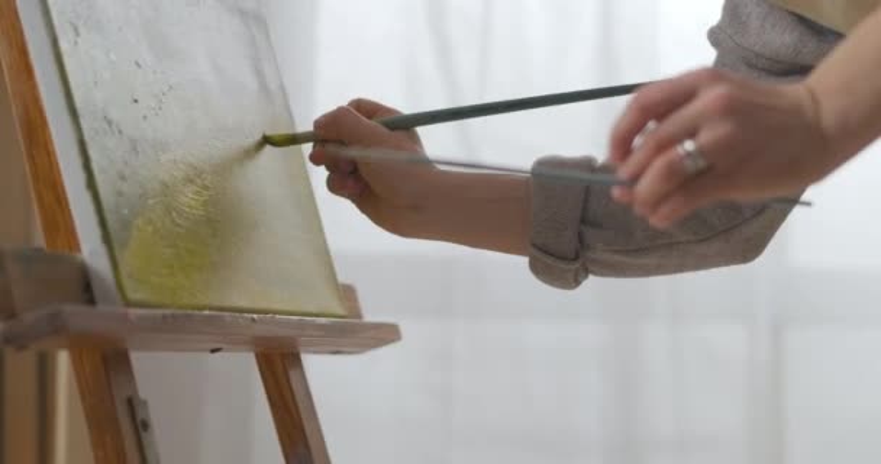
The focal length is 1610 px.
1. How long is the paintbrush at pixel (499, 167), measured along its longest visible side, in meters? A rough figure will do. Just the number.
0.30
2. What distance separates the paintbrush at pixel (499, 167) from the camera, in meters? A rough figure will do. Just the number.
0.99
